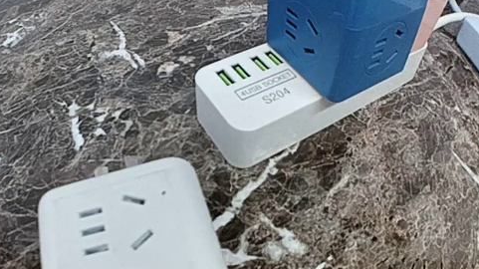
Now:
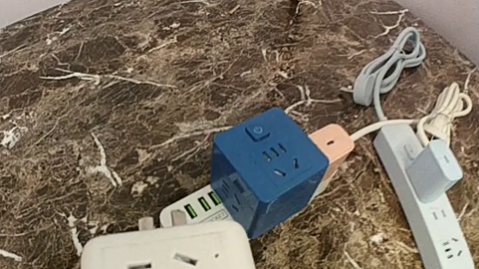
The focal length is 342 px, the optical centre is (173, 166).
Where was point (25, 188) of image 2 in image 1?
[21, 82]
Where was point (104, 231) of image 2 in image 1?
[114, 120]
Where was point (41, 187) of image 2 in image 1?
[40, 78]
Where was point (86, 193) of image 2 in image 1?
[96, 78]
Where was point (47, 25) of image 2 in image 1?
out of view
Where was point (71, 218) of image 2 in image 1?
[73, 107]
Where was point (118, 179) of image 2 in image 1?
[140, 61]
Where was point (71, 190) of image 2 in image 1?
[77, 77]
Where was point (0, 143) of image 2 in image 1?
[1, 45]
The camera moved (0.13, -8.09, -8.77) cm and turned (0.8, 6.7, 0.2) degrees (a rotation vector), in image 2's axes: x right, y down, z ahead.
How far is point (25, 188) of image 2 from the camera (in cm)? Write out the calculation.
In image 1: (21, 82)
Lens distortion: too large to triangulate
Estimated depth ≈ 30.7 cm
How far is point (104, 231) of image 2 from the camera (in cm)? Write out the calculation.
In image 1: (114, 120)
Lens distortion: small
Corrected for the turn = (114, 120) rotated by (-0.8, -6.7, -0.2) degrees = (72, 124)
Parallax in y = 124 - 231 = -107 px
Pixels from centre = 124 - 166 = -42 px
Depth = (focal length · move down - pixels from centre · move ahead) / parallax = (342 · (-8.09) - (-42) · (-8.77)) / (-107) = (-2766.78 - 368.34) / (-107) = -3135.12 / (-107) = 29.3 cm
